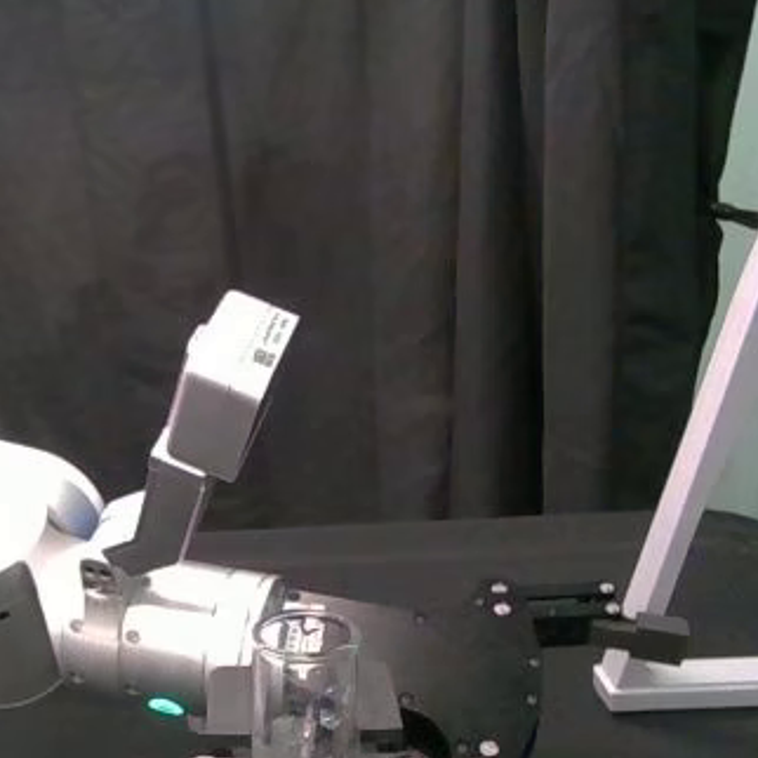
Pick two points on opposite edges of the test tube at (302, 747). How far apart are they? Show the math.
Actual size ≈ 1.6 cm
Edge pixels: (253, 747), (356, 747)
Size in the image = 356 - 253 = 103 px
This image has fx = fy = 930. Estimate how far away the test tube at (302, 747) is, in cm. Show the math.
Depth = focal length · actual size / size in the image = 930 · 1.6 / 103 = 14.4 cm
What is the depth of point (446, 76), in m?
1.010
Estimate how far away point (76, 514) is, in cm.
39.0
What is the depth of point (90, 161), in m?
1.164
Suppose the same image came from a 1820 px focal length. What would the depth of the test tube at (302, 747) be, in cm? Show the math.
Depth = focal length · actual size / size in the image = 1820 · 1.6 / 103 = 28.3 cm
